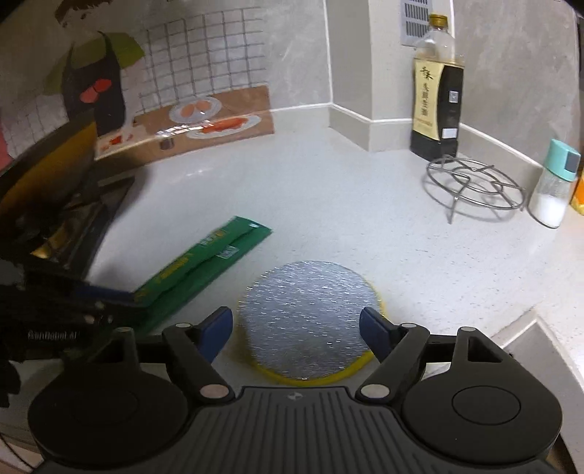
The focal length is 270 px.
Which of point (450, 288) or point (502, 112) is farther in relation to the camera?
point (502, 112)

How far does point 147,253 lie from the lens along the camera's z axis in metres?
0.283

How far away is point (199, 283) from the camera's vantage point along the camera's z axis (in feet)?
0.766

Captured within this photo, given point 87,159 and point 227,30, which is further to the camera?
point 227,30

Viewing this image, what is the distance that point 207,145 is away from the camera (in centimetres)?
55.2

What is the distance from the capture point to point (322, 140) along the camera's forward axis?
0.523 m

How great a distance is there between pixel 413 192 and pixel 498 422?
34.2 cm

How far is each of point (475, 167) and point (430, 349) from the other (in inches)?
17.77

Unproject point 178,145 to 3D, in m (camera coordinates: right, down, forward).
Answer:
(-0.267, -0.226, 0.533)

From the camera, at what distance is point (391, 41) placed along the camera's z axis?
1.134ft

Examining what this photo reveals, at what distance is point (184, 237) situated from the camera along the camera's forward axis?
30.2cm

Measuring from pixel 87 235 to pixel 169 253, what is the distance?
174 millimetres

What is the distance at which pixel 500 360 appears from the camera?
6.3 centimetres

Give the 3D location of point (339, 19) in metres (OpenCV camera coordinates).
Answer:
(0.085, -0.467, 0.402)

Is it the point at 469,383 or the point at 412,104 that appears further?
the point at 412,104

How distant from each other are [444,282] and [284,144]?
16.35 inches

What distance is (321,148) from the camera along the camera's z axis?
48.7cm

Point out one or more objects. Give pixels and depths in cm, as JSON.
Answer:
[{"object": "bench", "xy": [328, 204], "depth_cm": 32.9}]
